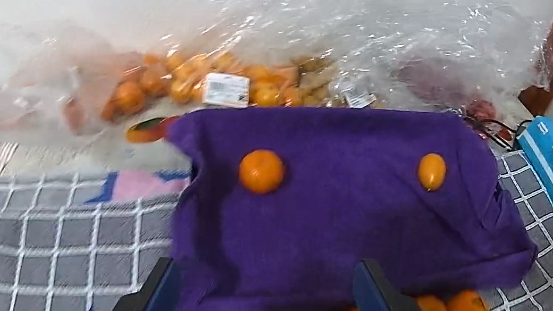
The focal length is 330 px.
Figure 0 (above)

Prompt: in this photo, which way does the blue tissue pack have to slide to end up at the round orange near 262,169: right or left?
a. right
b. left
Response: b.

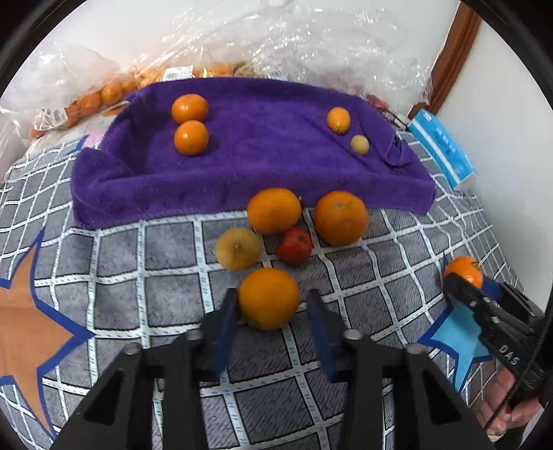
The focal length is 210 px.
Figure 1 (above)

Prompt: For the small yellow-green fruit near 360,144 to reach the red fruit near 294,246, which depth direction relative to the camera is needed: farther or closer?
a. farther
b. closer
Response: b.

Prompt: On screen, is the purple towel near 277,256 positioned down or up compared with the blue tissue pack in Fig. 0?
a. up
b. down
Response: b.

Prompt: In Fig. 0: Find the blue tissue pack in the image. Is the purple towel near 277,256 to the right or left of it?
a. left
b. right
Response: a.

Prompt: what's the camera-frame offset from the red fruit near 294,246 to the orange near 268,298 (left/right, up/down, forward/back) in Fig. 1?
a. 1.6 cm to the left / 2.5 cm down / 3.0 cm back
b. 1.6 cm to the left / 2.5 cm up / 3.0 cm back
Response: a.

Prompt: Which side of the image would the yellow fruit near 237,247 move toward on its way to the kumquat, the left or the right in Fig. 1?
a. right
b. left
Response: a.

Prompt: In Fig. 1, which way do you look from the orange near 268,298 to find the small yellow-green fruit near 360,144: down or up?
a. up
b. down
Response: a.

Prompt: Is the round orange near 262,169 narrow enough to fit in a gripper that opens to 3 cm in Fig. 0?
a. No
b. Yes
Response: a.

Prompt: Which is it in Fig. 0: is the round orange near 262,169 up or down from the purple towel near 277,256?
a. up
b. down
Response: a.

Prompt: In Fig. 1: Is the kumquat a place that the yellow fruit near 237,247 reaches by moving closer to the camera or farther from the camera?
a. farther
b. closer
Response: a.

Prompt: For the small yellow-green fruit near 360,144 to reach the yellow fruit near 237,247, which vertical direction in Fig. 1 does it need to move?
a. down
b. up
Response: a.

